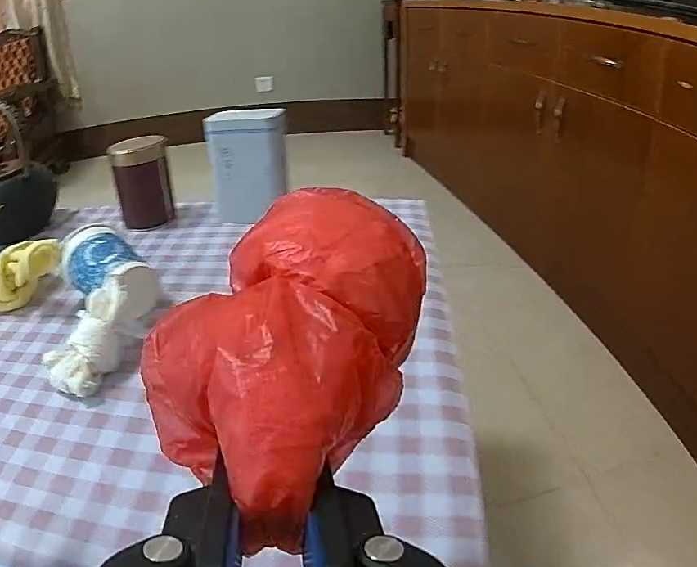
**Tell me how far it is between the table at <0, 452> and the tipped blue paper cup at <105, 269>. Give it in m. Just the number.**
0.170

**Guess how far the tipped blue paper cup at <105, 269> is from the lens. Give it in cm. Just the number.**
37.1

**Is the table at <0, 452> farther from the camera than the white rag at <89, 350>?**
Nope

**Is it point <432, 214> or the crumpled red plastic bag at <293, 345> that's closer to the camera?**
crumpled red plastic bag at <293, 345>

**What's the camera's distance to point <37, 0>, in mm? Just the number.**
1946

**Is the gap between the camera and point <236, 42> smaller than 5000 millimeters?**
Yep

